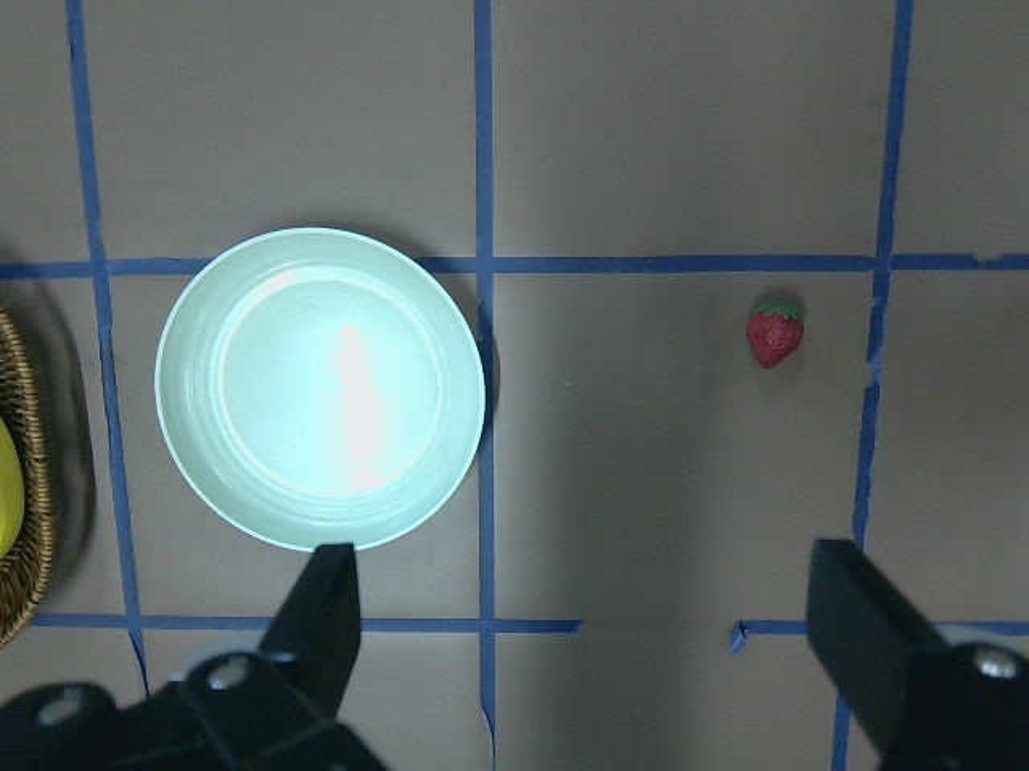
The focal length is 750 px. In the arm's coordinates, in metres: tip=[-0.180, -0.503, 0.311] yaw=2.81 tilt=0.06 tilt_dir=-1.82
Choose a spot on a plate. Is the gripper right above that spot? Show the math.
Plate: at (319, 386)
Spot straight below the gripper: (560, 370)
Offset right in the picture ≈ -0.149 m
Offset up in the picture ≈ -0.006 m
Picture right, in the arm's axes = (cos(yaw), sin(yaw)) = (cos(2.81), sin(2.81)) = (-0.946, 0.326)
Picture up, in the arm's axes = (-sin(yaw), cos(yaw)) = (-0.326, -0.946)
Move = offset right × picture right + offset up × picture up = -0.149 × (-0.946, 0.326) + (-0.006) × (-0.326, -0.946) = (0.143, -0.043) m
Goal = tip + move = (-0.180, -0.503) + (0.143, -0.043) = (-0.037, -0.546) m
Length of the move = √(0.143² + (-0.043)²) = 0.149 m
Lined up (within 0.02 m)? 0.149 ≥ 0.02, so no
